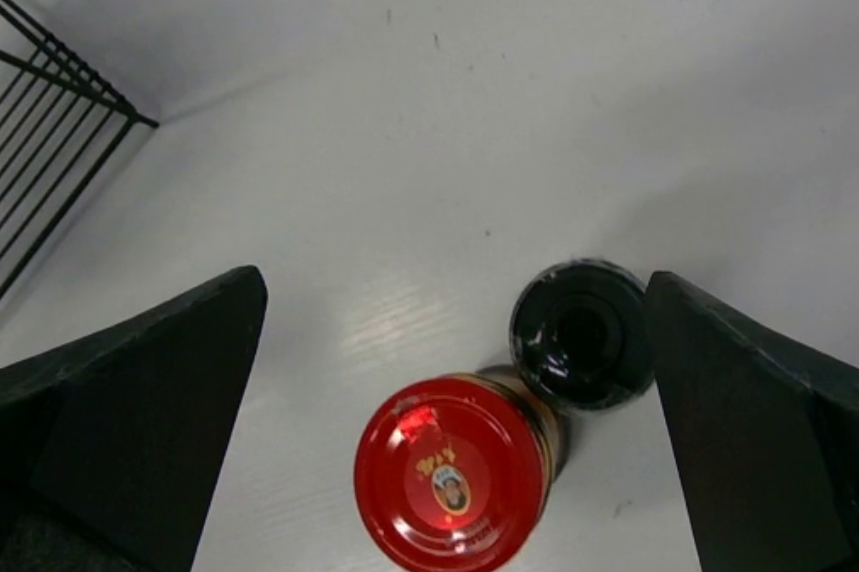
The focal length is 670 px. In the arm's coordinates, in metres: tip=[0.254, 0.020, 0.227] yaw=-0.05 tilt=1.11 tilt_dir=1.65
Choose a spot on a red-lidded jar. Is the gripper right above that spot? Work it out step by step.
Red-lidded jar: pixel (464, 452)
Where the gripper would land: (534, 311)
Offset right in the image ≈ -0.021 m
Offset up in the image ≈ -0.047 m
Image right, in the arm's axes = (cos(yaw), sin(yaw)) = (cos(-0.05), sin(-0.05)) = (0.999, -0.050)
Image up, in the arm's axes = (-sin(yaw), cos(yaw)) = (0.050, 0.999)
Move = offset right × image right + offset up × image up = -0.021 × (0.999, -0.050) + (-0.047) × (0.050, 0.999) = (-0.023, -0.046) m
Goal = tip + move = (0.254, 0.020) + (-0.023, -0.046) = (0.231, -0.026) m
Length of the move = √((-0.023)² + (-0.046)²) = 0.051 m
Lined up (within 0.02 m)? 0.051 ≥ 0.02, so no
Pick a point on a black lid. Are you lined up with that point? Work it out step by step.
Black lid: pixel (581, 350)
Where the gripper would land: (534, 311)
Offset right in the image ≈ 0.017 m
Offset up in the image ≈ -0.014 m
Image right, in the arm's axes = (cos(yaw), sin(yaw)) = (cos(-0.05), sin(-0.05)) = (0.999, -0.050)
Image up, in the arm's axes = (-sin(yaw), cos(yaw)) = (0.050, 0.999)
Move = offset right × image right + offset up × image up = 0.017 × (0.999, -0.050) + (-0.014) × (0.050, 0.999) = (0.016, -0.015) m
Goal = tip + move = (0.254, 0.020) + (0.016, -0.015) = (0.270, 0.005) m
Length of the move = √(0.016² + (-0.015)²) = 0.022 m
Lined up (within 0.02 m)? 0.022 ≥ 0.02, so no
